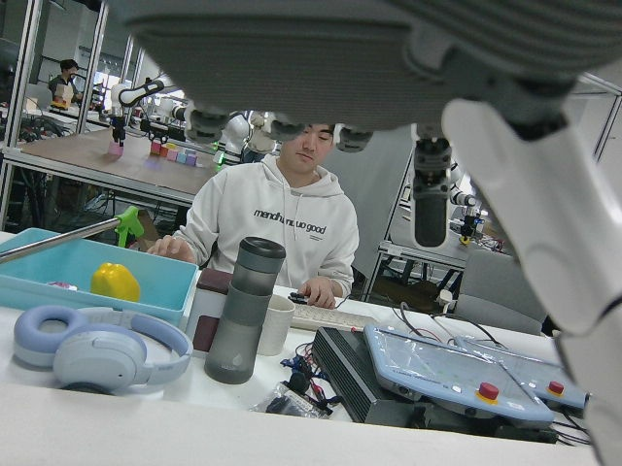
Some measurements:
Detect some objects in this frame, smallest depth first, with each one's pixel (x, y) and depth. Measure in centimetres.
1. blue headphones: [103, 348], 48.4 cm
2. clear plastic bag: [284, 401], 67.9 cm
3. gray water bottle: [230, 358], 71.7 cm
4. yellow bell pepper: [110, 280], 76.8 cm
5. white mug: [280, 313], 83.3 cm
6. light blue plastic bin: [60, 274], 85.1 cm
7. white keyboard: [305, 316], 102.1 cm

